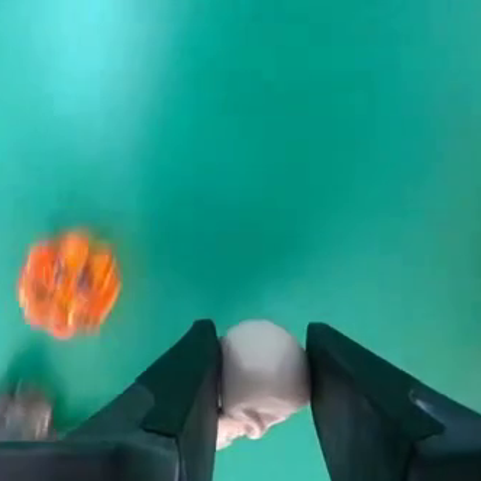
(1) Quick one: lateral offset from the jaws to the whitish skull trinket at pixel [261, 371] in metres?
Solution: left 0.002
